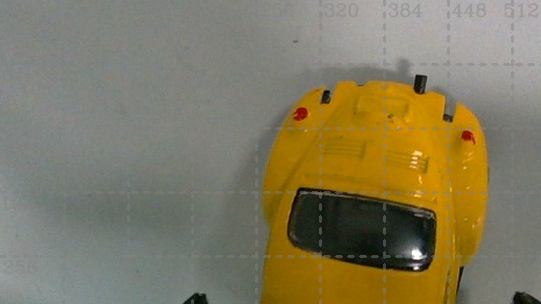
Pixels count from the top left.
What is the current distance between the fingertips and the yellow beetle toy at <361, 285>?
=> about 2.3 cm
